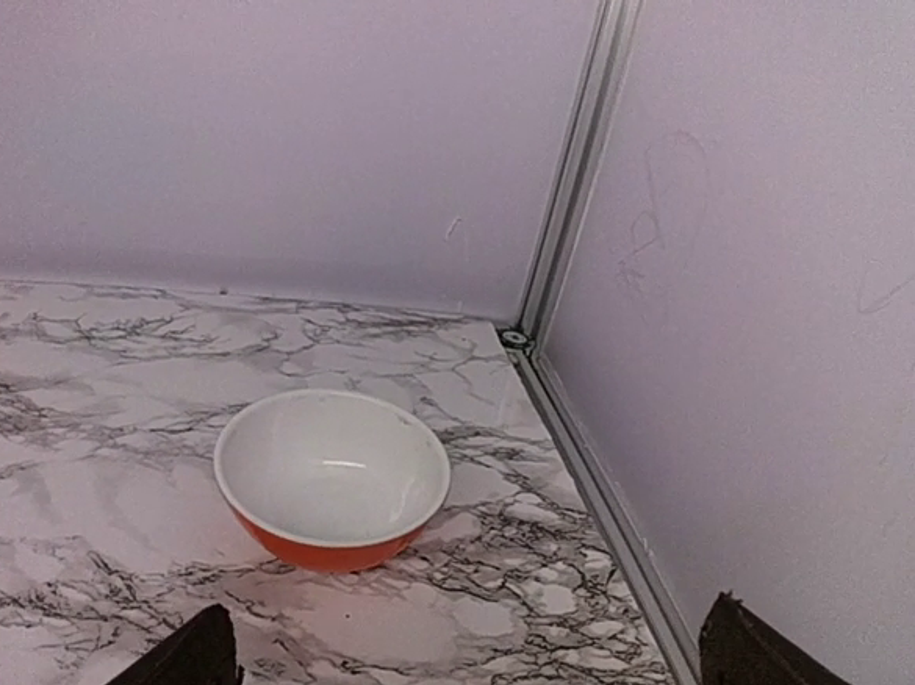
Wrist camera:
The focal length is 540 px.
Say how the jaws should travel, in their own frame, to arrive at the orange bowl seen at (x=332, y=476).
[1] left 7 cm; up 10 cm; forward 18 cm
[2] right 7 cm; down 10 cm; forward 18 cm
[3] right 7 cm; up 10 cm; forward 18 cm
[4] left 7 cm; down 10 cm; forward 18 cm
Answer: [4]
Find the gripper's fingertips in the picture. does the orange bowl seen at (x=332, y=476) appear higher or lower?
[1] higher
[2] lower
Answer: [1]
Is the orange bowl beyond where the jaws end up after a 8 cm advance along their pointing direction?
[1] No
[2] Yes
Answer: [2]
